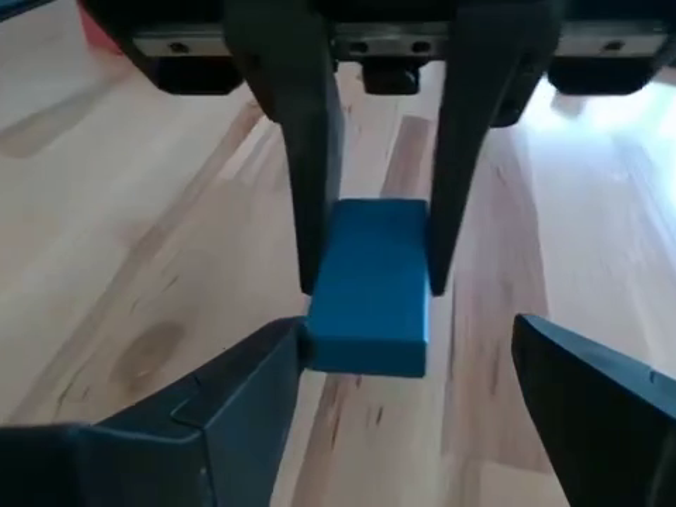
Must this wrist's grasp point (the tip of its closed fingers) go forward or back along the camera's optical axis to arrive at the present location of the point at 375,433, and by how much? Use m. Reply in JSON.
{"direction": "forward", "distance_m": 0.049}

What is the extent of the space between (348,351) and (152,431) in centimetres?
5.4

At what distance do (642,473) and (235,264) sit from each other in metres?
0.172

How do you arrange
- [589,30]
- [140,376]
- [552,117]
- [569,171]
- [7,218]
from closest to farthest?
[589,30] → [140,376] → [7,218] → [569,171] → [552,117]

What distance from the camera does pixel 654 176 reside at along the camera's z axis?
292 mm

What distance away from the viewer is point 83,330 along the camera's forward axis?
17.7cm

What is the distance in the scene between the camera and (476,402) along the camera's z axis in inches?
6.58

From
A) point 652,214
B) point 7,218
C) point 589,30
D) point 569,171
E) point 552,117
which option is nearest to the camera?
point 589,30

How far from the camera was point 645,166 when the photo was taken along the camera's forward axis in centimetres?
30.0

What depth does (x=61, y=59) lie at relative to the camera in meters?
0.332

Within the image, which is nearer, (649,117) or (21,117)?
(21,117)

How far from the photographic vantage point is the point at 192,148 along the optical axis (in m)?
0.268

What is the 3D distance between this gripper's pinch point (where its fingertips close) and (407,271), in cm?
1.8

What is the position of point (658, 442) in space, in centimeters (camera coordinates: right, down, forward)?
(4.2, 2.5, 5.7)

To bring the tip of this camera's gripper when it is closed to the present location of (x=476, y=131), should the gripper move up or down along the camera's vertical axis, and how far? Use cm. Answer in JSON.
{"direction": "up", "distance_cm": 5.2}

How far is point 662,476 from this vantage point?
2.24 inches

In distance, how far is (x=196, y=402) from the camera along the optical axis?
6.7cm

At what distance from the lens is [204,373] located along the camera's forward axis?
0.077 m

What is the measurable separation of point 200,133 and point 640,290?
0.255m

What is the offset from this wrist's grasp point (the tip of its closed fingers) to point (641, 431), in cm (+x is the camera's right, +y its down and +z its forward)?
(2.4, 0.6, -4.8)

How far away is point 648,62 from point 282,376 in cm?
14.9

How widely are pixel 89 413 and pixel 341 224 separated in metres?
0.104

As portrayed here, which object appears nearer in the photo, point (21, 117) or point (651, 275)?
point (651, 275)

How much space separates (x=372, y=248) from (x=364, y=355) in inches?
1.29

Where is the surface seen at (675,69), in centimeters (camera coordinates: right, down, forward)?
(34.5, -18.8, 44.4)

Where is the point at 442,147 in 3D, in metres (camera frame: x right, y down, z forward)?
(0.028, -0.029, 0.122)

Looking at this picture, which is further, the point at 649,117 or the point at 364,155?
the point at 649,117
